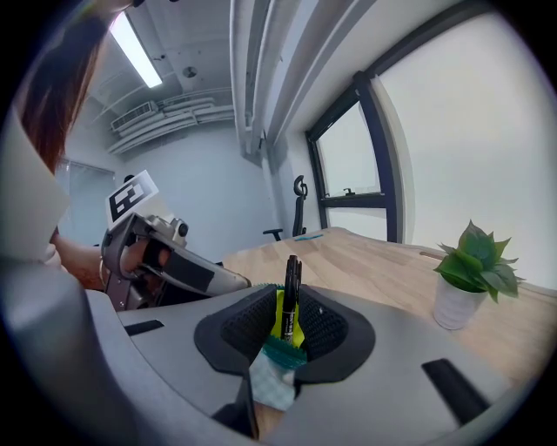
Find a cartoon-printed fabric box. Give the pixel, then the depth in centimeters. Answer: I can't spot any cartoon-printed fabric box.
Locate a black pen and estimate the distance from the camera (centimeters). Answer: 289,288, 11 cm
